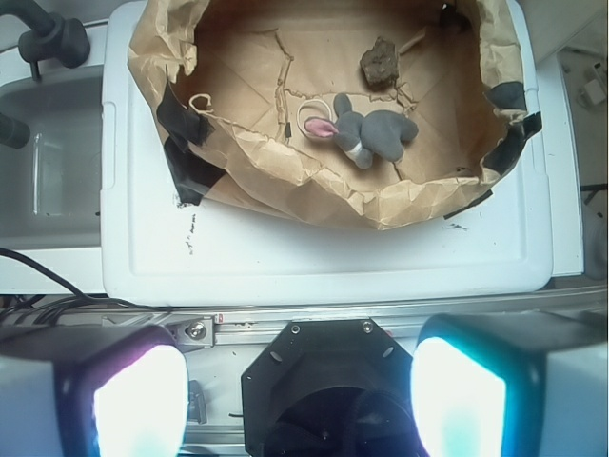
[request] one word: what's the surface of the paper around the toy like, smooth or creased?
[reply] Creased
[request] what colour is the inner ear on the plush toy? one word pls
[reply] Pink
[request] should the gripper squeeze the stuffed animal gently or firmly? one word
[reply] Gently
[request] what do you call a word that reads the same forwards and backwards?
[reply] It's called a palindrome.
[request] How far does the camera sit from the brown crumpled paper basin near [285, 167]? (in mm) Roughly is fine. Digits only.
[reply] 174
